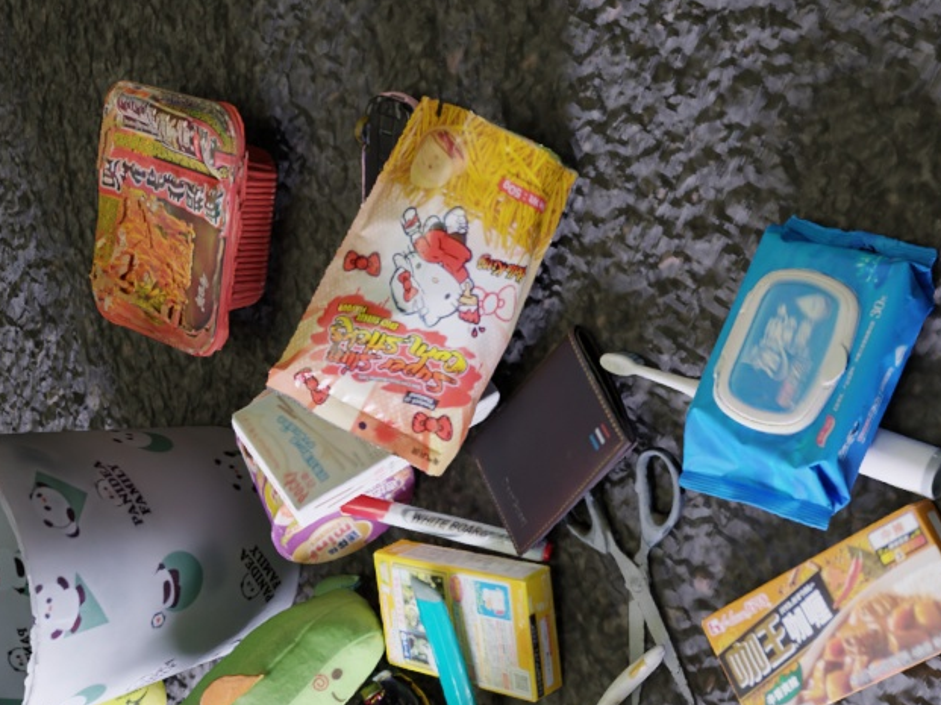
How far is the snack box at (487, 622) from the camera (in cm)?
94.6
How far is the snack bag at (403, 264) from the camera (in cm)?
85.9
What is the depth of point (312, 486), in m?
0.934
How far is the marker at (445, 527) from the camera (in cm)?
92.1
